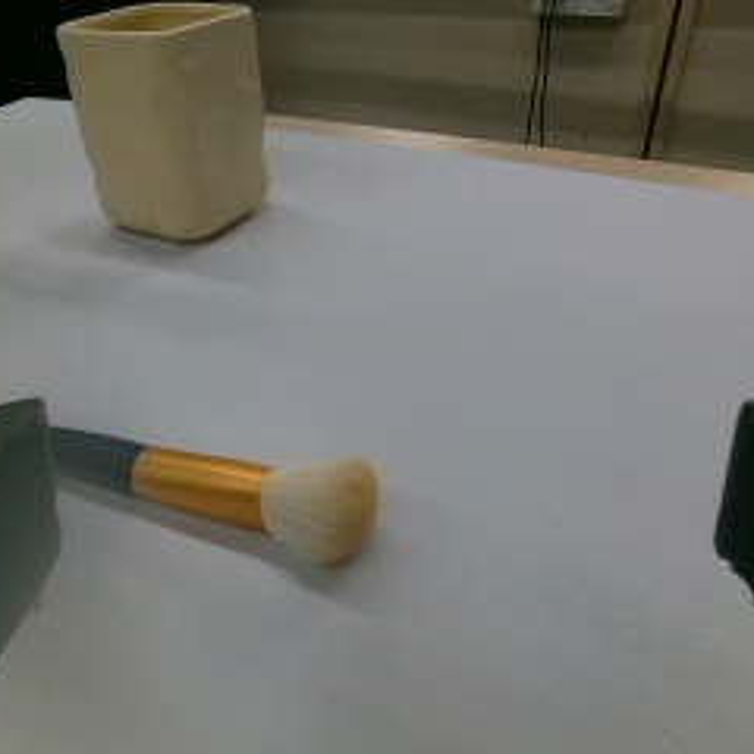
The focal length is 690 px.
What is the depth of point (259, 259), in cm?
35.7
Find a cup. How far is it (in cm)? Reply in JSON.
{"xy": [164, 54], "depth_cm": 31.4}
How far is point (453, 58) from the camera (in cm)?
145.6
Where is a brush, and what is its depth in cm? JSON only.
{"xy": [306, 504], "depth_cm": 18.5}
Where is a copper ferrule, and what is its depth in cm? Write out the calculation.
Pixel: (205, 485)
Endpoints: (194, 515), (206, 456)
Span in the image = sqrt((206 - 194)^2 + (515 - 456)^2) = 60 px
Real span: about 1.8 cm
Distance from the camera = focal length * real span / span in the image = 690 * 1.8 / 60 = 20.7 cm
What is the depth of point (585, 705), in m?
0.16
